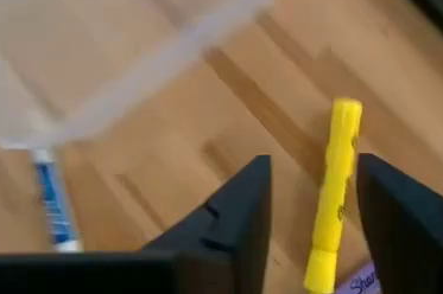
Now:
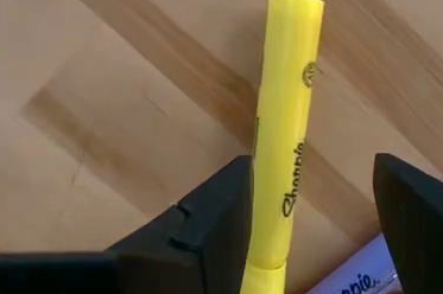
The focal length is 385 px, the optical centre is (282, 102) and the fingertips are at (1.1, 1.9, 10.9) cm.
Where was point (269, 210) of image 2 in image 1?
[330, 215]
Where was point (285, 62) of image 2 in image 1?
[341, 134]
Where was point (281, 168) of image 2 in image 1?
[337, 191]
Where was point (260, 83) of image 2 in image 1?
[327, 145]
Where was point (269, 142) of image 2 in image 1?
[333, 176]
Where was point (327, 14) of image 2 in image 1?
[364, 110]
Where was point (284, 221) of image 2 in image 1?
[338, 223]
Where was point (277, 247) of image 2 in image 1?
[334, 237]
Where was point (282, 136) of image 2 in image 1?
[340, 173]
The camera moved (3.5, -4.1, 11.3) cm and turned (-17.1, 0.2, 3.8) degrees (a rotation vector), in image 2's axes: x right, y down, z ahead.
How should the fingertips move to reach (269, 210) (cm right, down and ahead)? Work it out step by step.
In image 1: (330, 215)
Lens distortion: small
With the camera's turn undone = (330, 215) rotated by (17.1, -0.2, -3.8) degrees = (330, 94)
Shift in y = 94 - 210 = -116 px
Pixels from centre = 94 - 102 = -8 px
Depth = (focal length * move down - pixels from centre * move ahead) / shift = (385 * (-4.1) - (-8) * 11.3) / (-116) = (-1578.5 - (-90.4)) / (-116) = -1488.1 / (-116) = 12.8 cm
Right of the camera = (x - centre x) * depth / focal length = (269 - 282) * 12.8 / 385 = -0.4 cm
Down from the camera = (y - centre y) * depth / focal length = (210 - 102) * 12.8 / 385 = 3.6 cm
Offset = (right, down, depth) - fingertips = (-0.4, 3.6, 12.8) - (1.1, 1.9, 10.9) = (-1.5, 1.7, 1.9) cm
Between the fingers? no
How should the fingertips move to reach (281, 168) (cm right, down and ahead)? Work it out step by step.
In image 1: (337, 191)
Lens distortion: small
With the camera's turn undone = (337, 191) rotated by (17.1, -0.2, -3.8) degrees = (336, 71)
Shift in y = 71 - 168 = -97 px
Pixels from centre = 71 - 102 = -31 px
Depth = (focal length * move down - pixels from centre * move ahead) / shift = (385 * (-4.1) - (-31) * 11.3) / (-97) = (-1578.5 - (-350.3)) / (-97) = -1228.2 / (-97) = 12.7 cm
Right of the camera = (x - centre x) * depth / focal length = (281 - 282) * 12.7 / 385 = 0.0 cm
Down from the camera = (y - centre y) * depth / focal length = (168 - 102) * 12.7 / 385 = 2.2 cm
Offset = (right, down, depth) - fingertips = (0.0, 2.2, 12.7) - (1.1, 1.9, 10.9) = (-1.1, 0.3, 1.8) cm
Between the fingers? no
